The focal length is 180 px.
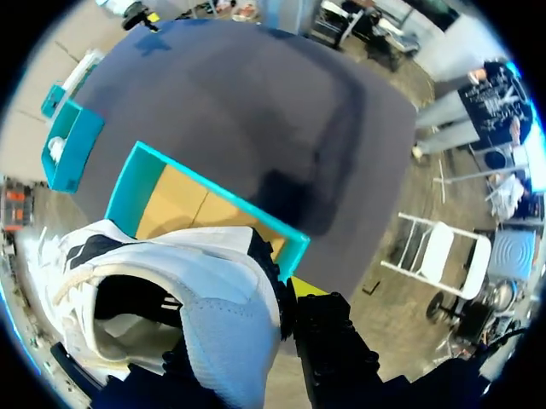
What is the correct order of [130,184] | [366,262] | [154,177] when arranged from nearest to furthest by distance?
[130,184], [154,177], [366,262]

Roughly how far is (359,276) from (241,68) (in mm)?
689

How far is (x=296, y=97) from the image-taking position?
1.391 feet

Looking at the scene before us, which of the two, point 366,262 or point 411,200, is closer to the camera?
point 366,262

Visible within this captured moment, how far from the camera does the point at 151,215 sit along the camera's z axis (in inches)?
15.34

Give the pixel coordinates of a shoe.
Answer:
(196, 297)

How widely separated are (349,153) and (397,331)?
196.2cm

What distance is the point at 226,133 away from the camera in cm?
41.2

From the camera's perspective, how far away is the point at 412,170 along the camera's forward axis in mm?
1261

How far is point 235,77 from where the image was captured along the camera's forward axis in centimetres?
41.9

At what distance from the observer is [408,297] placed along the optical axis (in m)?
1.22

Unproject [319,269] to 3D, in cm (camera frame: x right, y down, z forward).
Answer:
(11.7, 14.8, 41.1)

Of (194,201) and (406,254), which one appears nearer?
(194,201)

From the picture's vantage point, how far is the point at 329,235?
415 mm

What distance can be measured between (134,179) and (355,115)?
589 millimetres

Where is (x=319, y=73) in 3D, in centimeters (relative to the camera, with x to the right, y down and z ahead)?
(15.0, -42.0, 43.0)

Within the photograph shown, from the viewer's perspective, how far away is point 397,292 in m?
1.21

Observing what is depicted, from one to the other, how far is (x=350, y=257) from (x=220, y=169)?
15.20 inches
